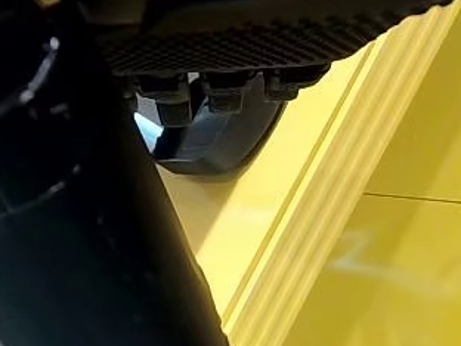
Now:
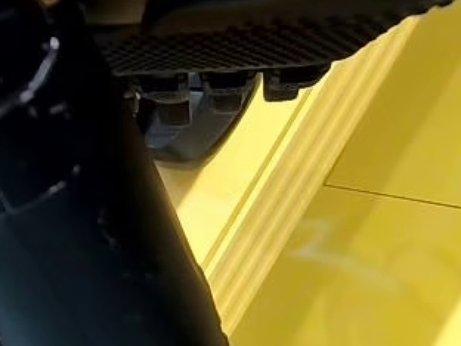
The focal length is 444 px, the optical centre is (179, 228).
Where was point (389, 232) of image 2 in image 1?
[436, 238]
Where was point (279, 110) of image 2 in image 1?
[315, 116]
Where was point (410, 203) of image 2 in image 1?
[456, 206]
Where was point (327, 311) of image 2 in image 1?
[374, 323]
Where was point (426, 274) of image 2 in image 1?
out of view
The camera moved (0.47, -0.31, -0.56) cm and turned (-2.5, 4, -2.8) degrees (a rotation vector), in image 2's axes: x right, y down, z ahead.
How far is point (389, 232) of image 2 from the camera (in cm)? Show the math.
Same point in image 1: (436, 238)
Lens distortion: small
Corrected for the turn = (436, 238) rotated by (2.5, -4, 2.8) degrees = (396, 230)
Shift in x = 396 - 389 = 7 px, too small to triangulate
Depth by eye: about 52.8 cm
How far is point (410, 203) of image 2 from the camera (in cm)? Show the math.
Same point in image 1: (456, 206)
Lens distortion: small
Corrected for the turn = (456, 206) rotated by (2.5, -4, 2.8) degrees = (416, 200)
Shift in x = 416 - 410 = 6 px, too small to triangulate
Depth by eye: about 52.7 cm
